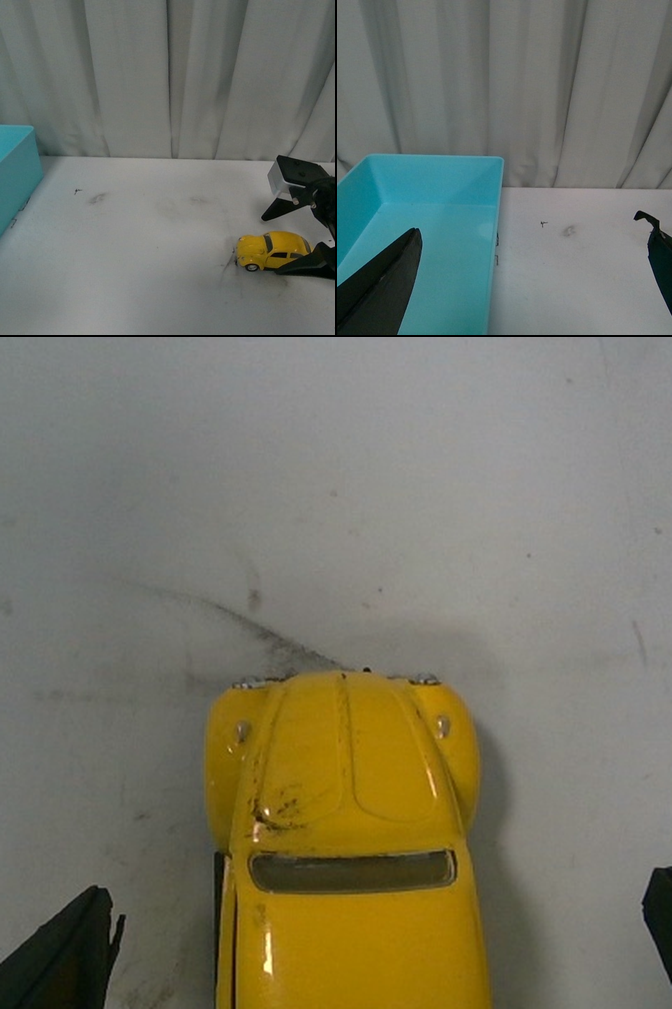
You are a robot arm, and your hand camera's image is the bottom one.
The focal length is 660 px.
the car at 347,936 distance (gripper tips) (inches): 0.4
